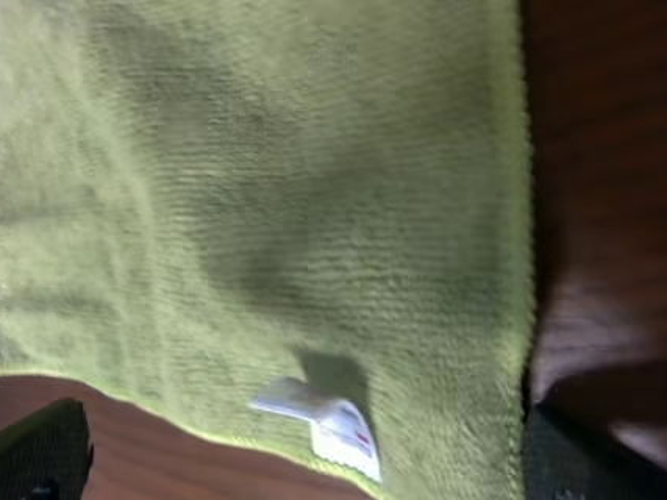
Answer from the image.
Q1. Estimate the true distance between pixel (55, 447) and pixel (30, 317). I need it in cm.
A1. Somewhere around 14.1 cm.

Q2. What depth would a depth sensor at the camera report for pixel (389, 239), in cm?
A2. It's roughly 10.5 cm from the lens.

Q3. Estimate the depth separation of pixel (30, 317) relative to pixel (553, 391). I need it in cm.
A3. It's 10.5 cm farther away.

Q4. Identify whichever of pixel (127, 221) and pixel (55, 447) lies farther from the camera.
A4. It would be pixel (127, 221).

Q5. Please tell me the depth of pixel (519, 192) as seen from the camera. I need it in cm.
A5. 9.0 cm or so.

